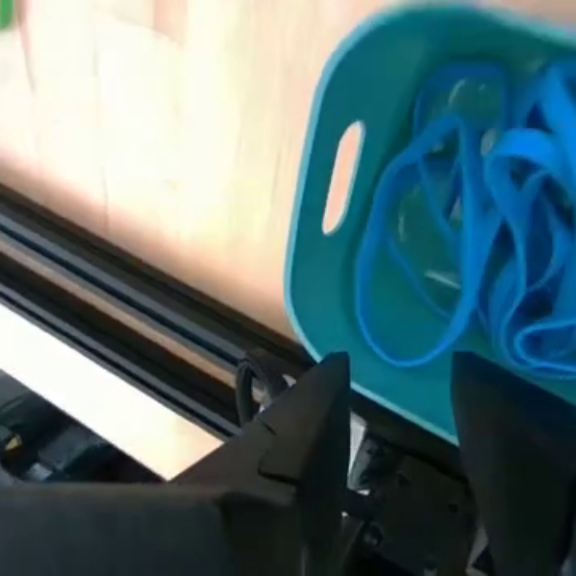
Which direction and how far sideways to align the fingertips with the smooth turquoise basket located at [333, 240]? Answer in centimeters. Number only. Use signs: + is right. -1.6
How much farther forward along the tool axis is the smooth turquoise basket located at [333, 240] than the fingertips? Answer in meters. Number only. 0.054
